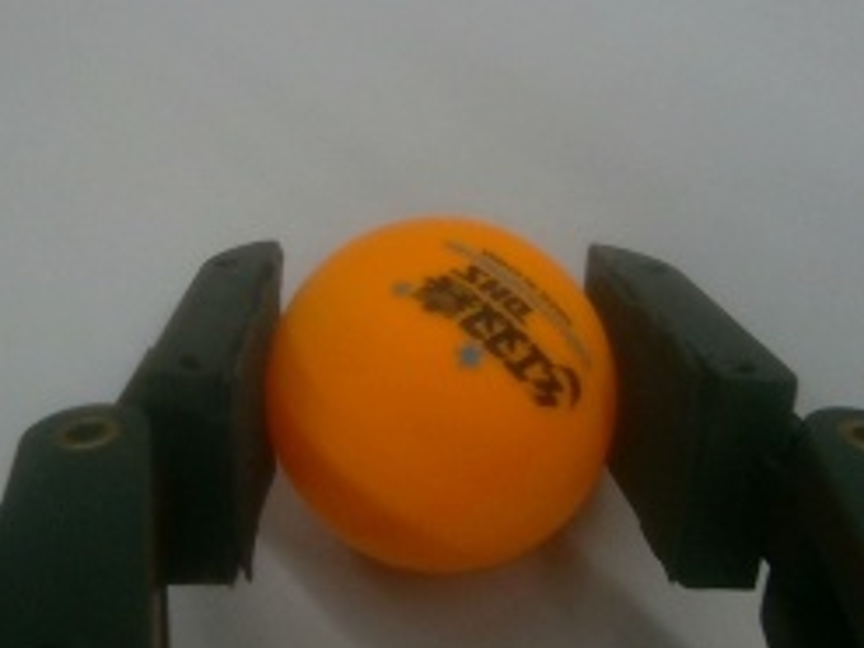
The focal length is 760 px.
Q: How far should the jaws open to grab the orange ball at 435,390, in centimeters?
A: 3.4 cm wide.
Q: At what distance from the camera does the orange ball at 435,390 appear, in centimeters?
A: Somewhere near 6.8 cm.
